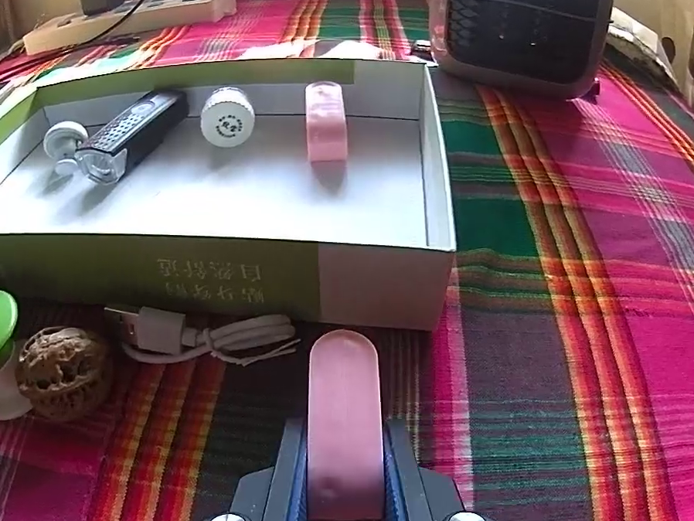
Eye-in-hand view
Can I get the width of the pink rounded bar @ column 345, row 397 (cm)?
approximately 1.7 centimeters

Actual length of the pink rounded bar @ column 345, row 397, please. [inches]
approximately 1.9 inches

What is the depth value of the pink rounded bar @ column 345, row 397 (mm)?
approximately 111 millimeters

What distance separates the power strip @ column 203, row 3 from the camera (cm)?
approximately 37.9 centimeters

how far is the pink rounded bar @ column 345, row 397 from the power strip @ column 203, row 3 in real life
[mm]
approximately 441 millimeters

